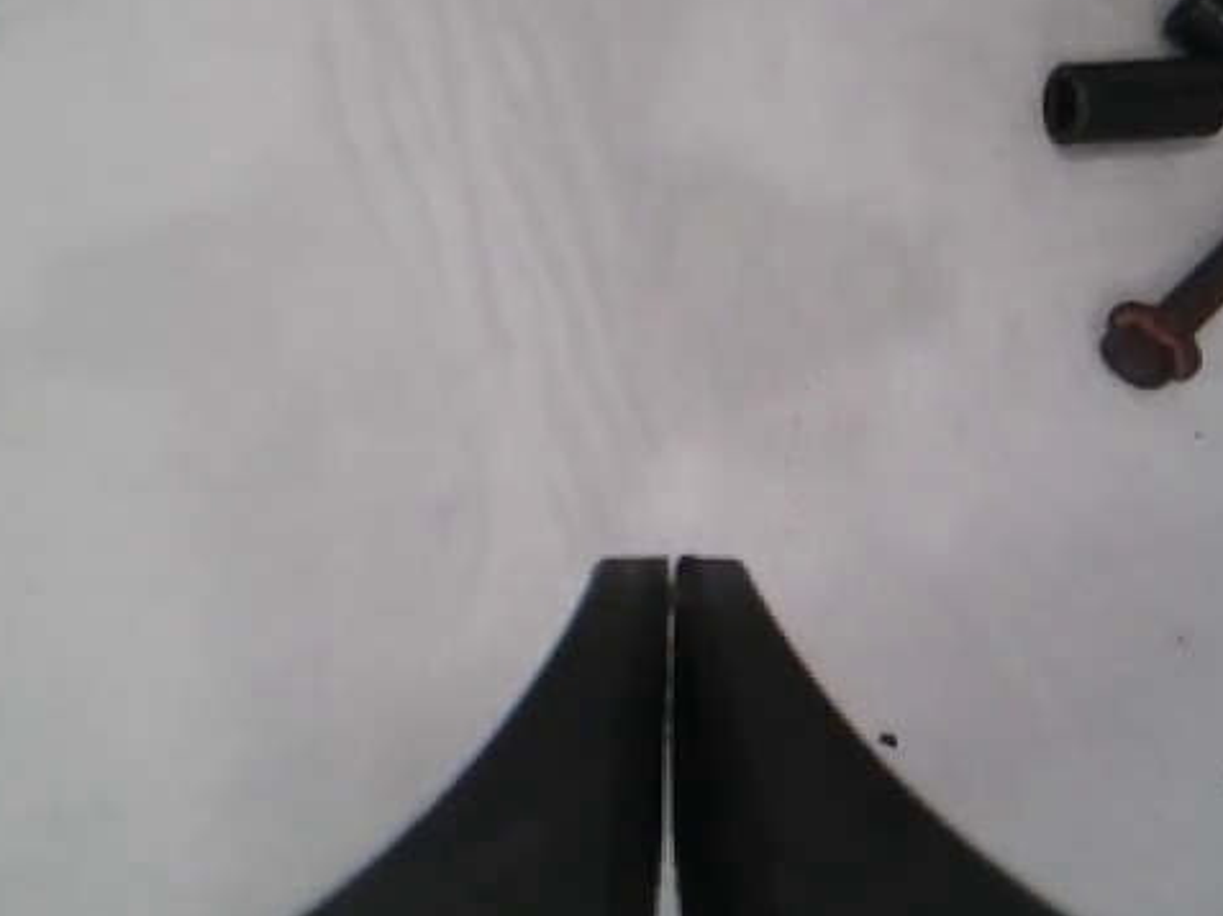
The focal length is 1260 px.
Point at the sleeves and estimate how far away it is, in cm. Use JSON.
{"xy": [1137, 101], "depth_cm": 25.9}
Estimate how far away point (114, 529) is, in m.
0.234
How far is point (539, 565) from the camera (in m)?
0.246
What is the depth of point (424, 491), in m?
0.244
